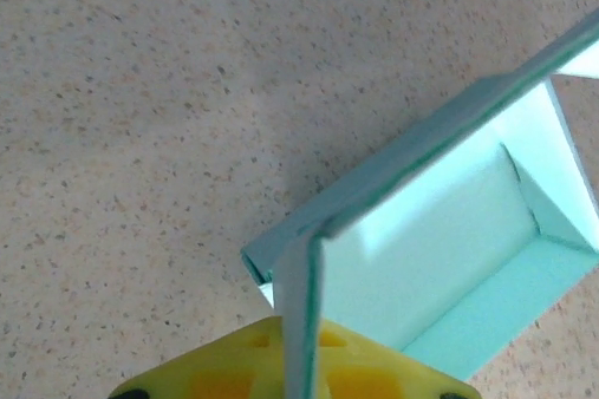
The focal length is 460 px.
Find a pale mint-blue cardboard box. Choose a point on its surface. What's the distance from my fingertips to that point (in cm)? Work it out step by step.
Where the fingertips would meet: at (293, 341), depth ~ 9.3 cm
Pale mint-blue cardboard box: at (467, 226), depth ~ 25.0 cm
Ahead = object depth - fingertip depth = 25.0 - 9.3 = 15.7 cm
Right of the fingertips ~ 9.7 cm
Down from the fingertips ~ -0.5 cm
Total distance = sqrt(ahead**2 + right**2 + down**2) = sqrt(15.7**2 + 9.7**2 + (-0.5)**2) = 18.5 cm
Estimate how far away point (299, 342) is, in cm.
7.6
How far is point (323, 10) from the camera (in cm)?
26.7
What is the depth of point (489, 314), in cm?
23.9
